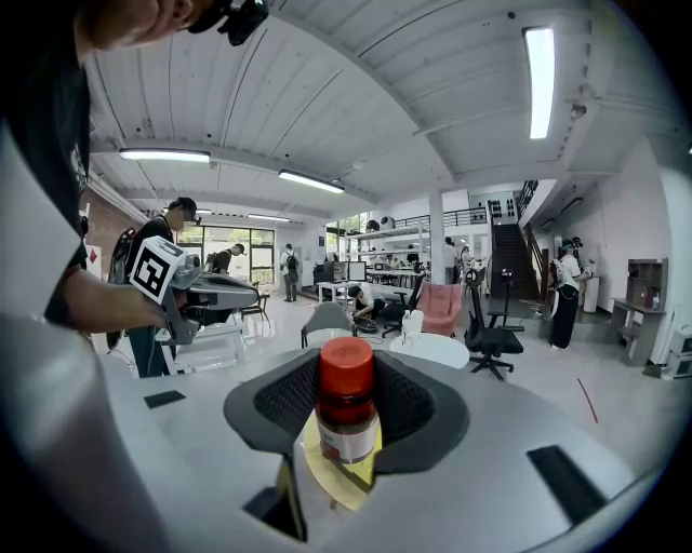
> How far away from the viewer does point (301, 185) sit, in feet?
approx. 10.6 ft
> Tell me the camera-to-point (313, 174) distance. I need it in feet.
approx. 9.0 ft
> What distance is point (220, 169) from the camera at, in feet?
approx. 7.2 ft
